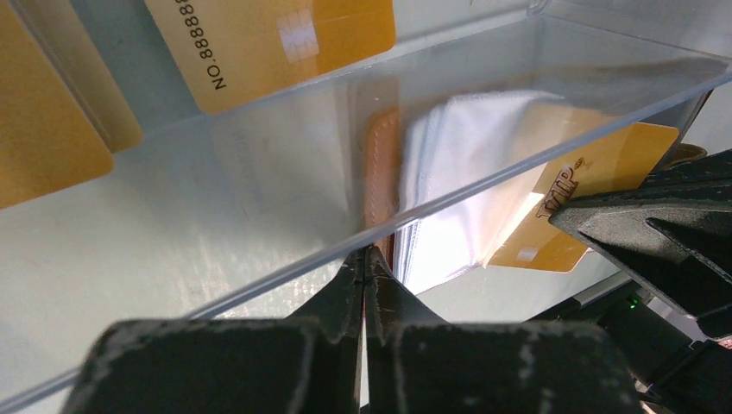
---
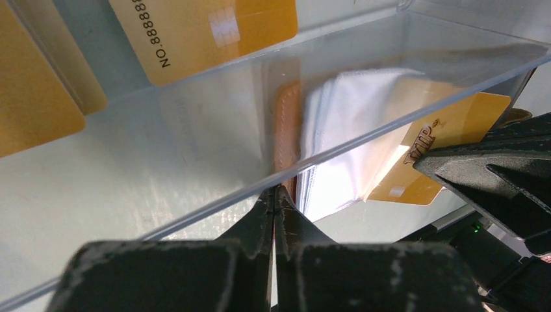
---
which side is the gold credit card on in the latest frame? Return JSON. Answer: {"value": "left"}
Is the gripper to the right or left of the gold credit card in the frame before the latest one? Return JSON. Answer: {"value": "right"}
